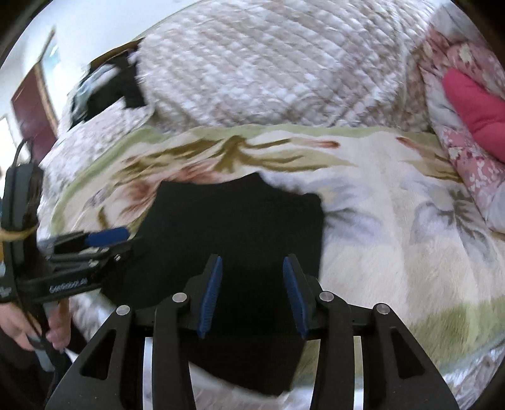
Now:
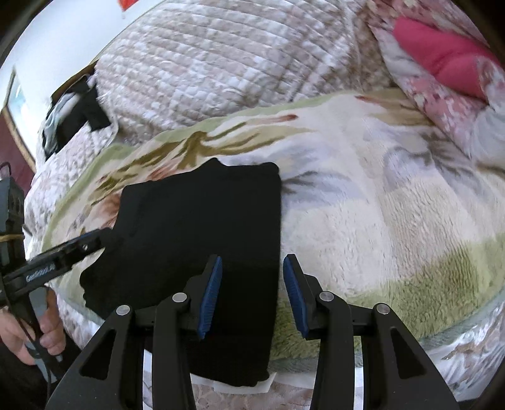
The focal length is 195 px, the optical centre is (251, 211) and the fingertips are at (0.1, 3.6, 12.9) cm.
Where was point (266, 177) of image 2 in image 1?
[312, 207]
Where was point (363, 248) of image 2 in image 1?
[384, 292]
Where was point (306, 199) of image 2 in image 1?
[344, 236]
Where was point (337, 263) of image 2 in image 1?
[362, 301]
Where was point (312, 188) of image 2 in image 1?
[349, 226]
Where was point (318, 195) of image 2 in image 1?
[354, 234]
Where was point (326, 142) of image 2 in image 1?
[365, 181]
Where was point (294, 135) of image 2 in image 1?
[337, 167]
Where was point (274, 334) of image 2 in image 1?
[302, 354]
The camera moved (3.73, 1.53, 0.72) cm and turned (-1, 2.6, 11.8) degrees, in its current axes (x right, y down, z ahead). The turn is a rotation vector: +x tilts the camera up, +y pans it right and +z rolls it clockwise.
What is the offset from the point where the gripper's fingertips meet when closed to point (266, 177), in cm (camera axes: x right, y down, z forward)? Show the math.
Same point in image 1: (312, 207)
Lens distortion: small
Corrected for the turn = (312, 207) rotated by (1, -2.6, -11.8) degrees = (300, 192)
Parallax in x = 300 - 266 = 34 px
Pixels from centre = 300 - 251 = 49 px
Depth = (focal length · move right - pixels from centre · move ahead) / parallax = (195 · 3.73 - 49 · 0.72) / 34 = (727.35 - 35.28) / 34 = 692.07 / 34 = 20.4 cm
Right of the camera = (x - centre x) · depth / focal length = (266 - 251) · 20.4 / 195 = 1.6 cm
Down from the camera = (y - centre y) · depth / focal length = (177 - 211) · 20.4 / 195 = -3.6 cm
From the fingertips = (right, down, depth) - fingertips = (1.6, -3.6, 20.4) - (0.1, 3.6, 12.9) = (1.5, -7.2, 7.5) cm
Would closing now pinch that exact spot? no
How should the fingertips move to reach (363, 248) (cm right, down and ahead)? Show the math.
Same point in image 1: (384, 292)
Lens distortion: too large to triangulate
Depth by eye ≈ 12.9 cm
Right of the camera ≈ 8.5 cm
Down from the camera ≈ 2.8 cm
From the fingertips = (right, down, depth) - fingertips = (8.5, 2.8, 12.9) - (0.1, 3.6, 12.9) = (8.4, -0.8, 0.0) cm
Would closing now pinch that exact spot? no
